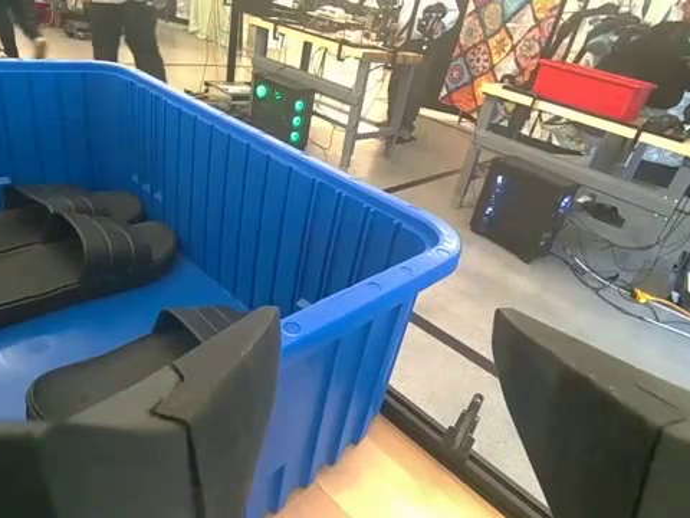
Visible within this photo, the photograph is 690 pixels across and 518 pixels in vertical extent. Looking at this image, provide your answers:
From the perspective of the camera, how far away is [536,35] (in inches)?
192.72

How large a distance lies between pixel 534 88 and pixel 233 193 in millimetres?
2754

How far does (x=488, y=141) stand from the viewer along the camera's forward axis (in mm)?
3047

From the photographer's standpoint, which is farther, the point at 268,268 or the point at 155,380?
the point at 268,268

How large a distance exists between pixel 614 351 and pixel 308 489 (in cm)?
225.6

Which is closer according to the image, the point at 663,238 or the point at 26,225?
the point at 26,225

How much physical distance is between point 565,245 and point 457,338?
1.303 meters

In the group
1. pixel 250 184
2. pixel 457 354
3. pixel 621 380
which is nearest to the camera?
pixel 621 380

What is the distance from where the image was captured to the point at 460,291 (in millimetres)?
2398

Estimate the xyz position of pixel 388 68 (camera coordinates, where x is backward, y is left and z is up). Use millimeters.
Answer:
(-3570, -339, 1469)

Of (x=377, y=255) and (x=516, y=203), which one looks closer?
(x=377, y=255)

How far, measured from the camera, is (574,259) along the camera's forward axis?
283.3cm

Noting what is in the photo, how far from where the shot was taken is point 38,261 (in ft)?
1.621

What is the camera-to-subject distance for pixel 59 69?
0.534m

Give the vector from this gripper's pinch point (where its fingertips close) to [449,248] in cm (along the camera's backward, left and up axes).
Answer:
(-22.3, -6.4, 2.6)

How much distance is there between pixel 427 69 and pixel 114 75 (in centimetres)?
404.0

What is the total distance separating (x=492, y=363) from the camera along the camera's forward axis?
1.952m

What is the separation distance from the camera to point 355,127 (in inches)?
138.40

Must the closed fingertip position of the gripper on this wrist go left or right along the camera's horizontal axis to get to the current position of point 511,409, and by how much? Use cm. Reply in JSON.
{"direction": "right", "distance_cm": 2.5}

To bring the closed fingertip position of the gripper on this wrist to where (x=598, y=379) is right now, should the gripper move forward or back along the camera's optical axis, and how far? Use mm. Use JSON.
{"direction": "back", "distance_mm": 40}

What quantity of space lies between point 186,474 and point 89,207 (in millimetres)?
573

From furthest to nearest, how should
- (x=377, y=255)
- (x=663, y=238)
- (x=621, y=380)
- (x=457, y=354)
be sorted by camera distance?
(x=663, y=238)
(x=457, y=354)
(x=377, y=255)
(x=621, y=380)

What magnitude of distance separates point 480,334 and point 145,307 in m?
1.831

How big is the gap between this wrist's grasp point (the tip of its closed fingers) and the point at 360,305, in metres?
0.143

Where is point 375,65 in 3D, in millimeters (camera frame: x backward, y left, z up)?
(-3507, -235, 1465)

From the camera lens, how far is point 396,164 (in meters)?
3.881

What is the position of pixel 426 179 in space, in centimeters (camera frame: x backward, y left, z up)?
(-374.2, -65.4, 64.2)
